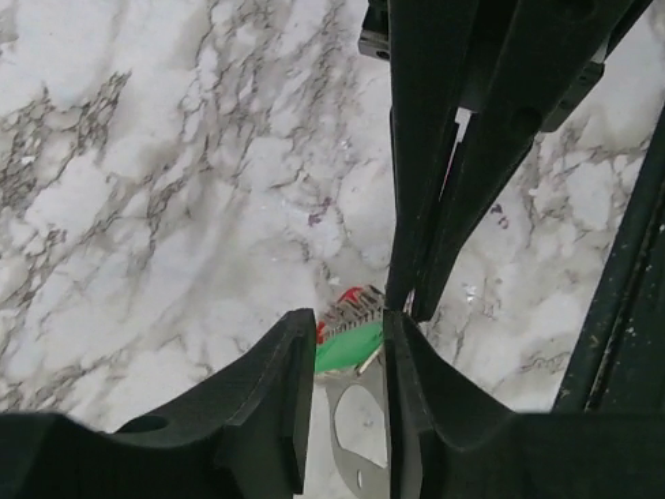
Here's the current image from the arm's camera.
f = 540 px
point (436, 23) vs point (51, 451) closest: Point (51, 451)
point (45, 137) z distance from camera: 37.9 centimeters
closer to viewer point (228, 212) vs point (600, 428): Point (600, 428)
